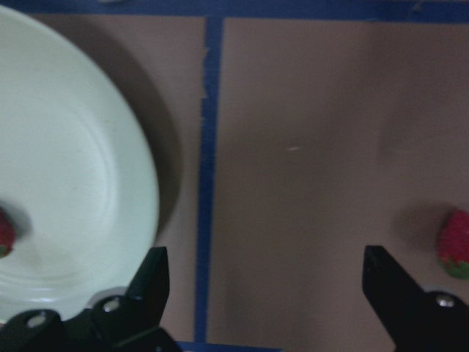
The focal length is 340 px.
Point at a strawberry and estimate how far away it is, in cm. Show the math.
Position in the image: (453, 238)
Opposite edges: (452, 212), (452, 276)
Size in pixels = 276 - 212 = 64 px
Real size ~ 3.8 cm
Depth = focal length * real size / size in pixels = 340 * 3.8 / 64 = 20.2 cm
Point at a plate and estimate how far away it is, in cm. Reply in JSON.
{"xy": [78, 185], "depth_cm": 21.1}
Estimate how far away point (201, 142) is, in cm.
20.2
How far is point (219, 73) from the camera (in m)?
0.187
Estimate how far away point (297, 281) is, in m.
0.236
